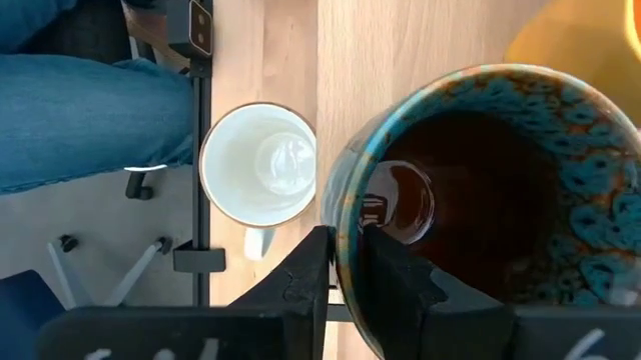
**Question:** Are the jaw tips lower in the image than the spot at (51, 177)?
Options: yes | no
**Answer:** yes

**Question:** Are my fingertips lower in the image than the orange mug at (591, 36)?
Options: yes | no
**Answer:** yes

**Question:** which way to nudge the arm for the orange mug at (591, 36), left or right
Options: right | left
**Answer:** right

